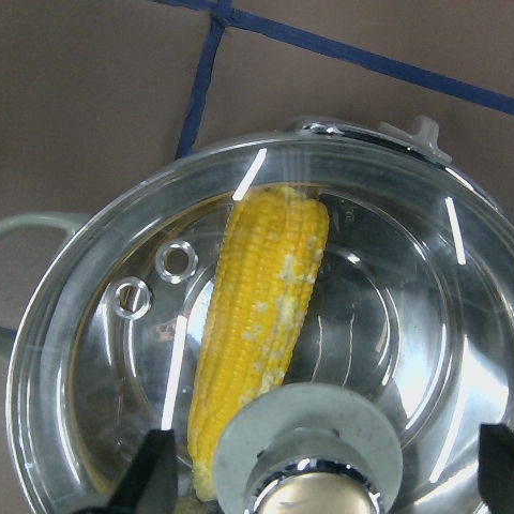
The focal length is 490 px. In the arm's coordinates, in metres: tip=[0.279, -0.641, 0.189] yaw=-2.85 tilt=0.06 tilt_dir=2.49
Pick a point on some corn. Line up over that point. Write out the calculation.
Corn: at (276, 232)
Spot straight below the gripper: (324, 439)
Offset right in the image ≈ -0.013 m
Offset up in the image ≈ 0.059 m
Image right, in the arm's axes = (cos(yaw), sin(yaw)) = (cos(-2.85), sin(-2.85)) = (-0.958, -0.287)
Image up, in the arm's axes = (-sin(yaw), cos(yaw)) = (0.287, -0.958)
Move = offset right × image right + offset up × image up = -0.013 × (-0.958, -0.287) + 0.059 × (0.287, -0.958) = (0.029, -0.053) m
New position = tip + move = (0.279, -0.641) + (0.029, -0.053) = (0.308, -0.694) m
Distance to move = √(0.029² + (-0.053)²) = 0.060 m
Lined up before the move (within 0.02 m)? 0.060 ≥ 0.02, so no
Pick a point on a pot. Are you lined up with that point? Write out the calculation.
Pot: at (438, 320)
Spot straight below the gripper: (324, 439)
Offset right in the image ≈ 0.080 m
Offset up in the image ≈ 0.002 m
Image right, in the arm's axes = (cos(yaw), sin(yaw)) = (cos(-2.85), sin(-2.85)) = (-0.958, -0.287)
Image up, in the arm's axes = (-sin(yaw), cos(yaw)) = (0.287, -0.958)
Move = offset right × image right + offset up × image up = 0.080 × (-0.958, -0.287) + 0.002 × (0.287, -0.958) = (-0.076, -0.025) m
New position = tip + move = (0.279, -0.641) + (-0.076, -0.025) = (0.203, -0.666) m
Distance to move = √((-0.076)² + (-0.025)²) = 0.080 m
Lined up (within 0.02 m)? 0.080 ≥ 0.02, so no
